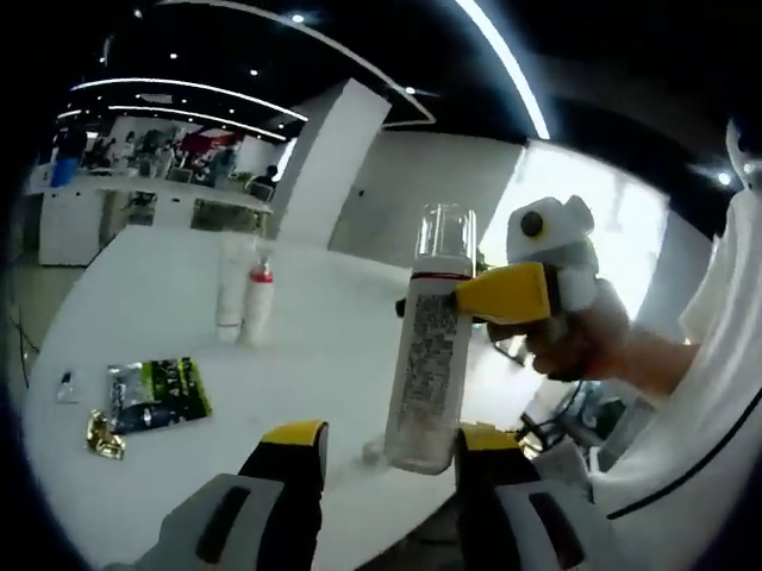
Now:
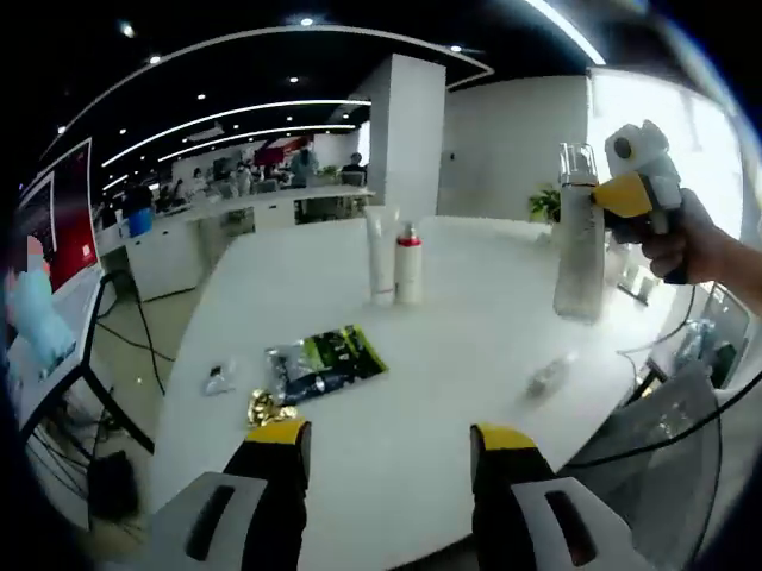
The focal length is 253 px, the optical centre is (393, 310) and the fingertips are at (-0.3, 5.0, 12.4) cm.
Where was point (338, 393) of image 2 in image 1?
[163, 430]
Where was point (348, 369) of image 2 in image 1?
[176, 406]
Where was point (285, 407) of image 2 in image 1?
[116, 435]
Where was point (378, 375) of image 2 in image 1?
[201, 419]
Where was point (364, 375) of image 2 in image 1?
[189, 416]
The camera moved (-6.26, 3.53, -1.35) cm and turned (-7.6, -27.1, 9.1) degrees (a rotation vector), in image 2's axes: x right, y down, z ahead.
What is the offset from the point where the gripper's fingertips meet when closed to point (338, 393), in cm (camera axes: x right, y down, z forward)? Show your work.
In image 1: (163, 430)
Lens distortion: too large to triangulate
Depth ≈ 29.8 cm
Right of the camera ≈ -6.8 cm
Down from the camera ≈ 10.3 cm
From the fingertips = (right, down, depth) - fingertips = (-6.8, 10.3, 29.8) - (-0.3, 5.0, 12.4) = (-6.5, 5.3, 17.4) cm
If I closed now, would that point be between the fingertips? no
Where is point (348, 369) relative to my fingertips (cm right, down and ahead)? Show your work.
In image 1: (176, 406)
Lens distortion: too large to triangulate
Depth ≈ 32.9 cm
Right of the camera ≈ -6.0 cm
Down from the camera ≈ 7.9 cm
From the fingertips = (right, down, depth) - fingertips = (-6.0, 7.9, 32.9) - (-0.3, 5.0, 12.4) = (-5.7, 2.9, 20.5) cm
If I closed now, would that point be between the fingertips? no
